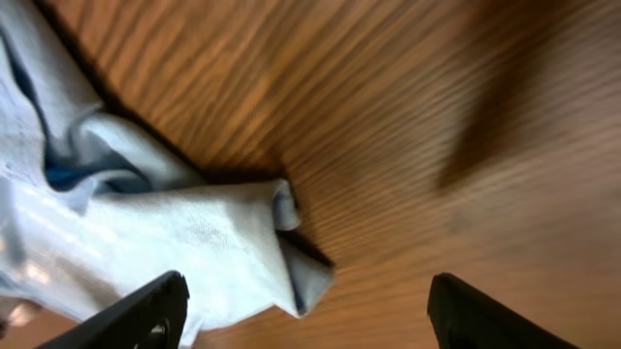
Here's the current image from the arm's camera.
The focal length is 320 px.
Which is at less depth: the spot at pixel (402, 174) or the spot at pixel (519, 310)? The spot at pixel (402, 174)
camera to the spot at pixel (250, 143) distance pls ~119 millimeters
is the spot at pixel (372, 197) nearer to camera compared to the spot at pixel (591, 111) Nope
